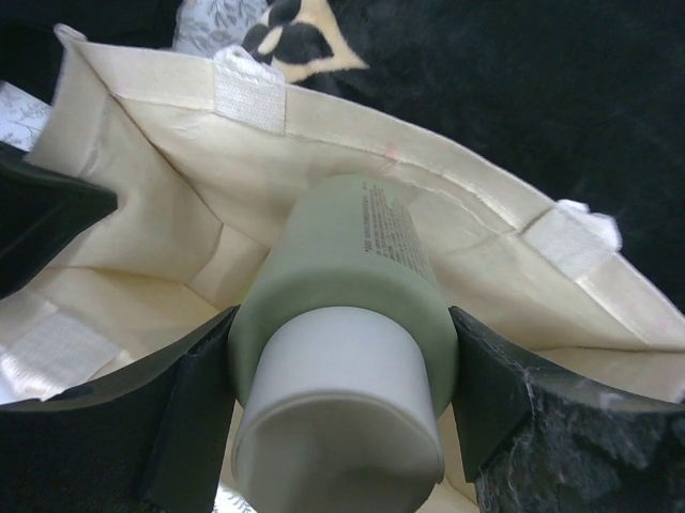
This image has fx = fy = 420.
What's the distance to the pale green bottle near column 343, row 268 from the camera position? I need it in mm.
106

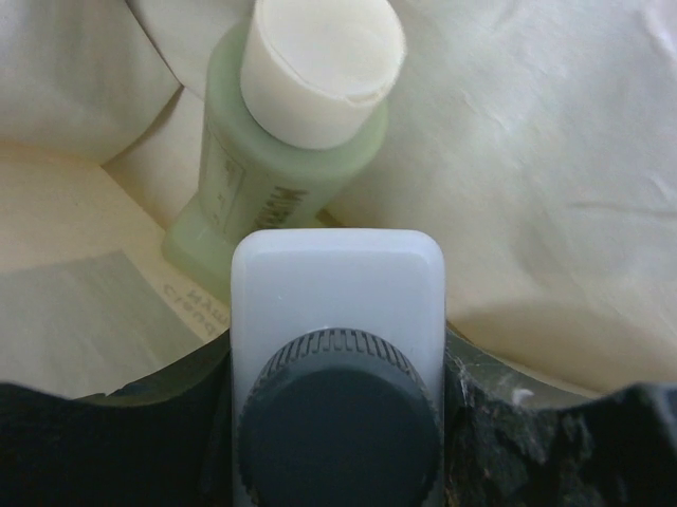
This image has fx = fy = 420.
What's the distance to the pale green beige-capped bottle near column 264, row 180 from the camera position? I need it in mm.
153

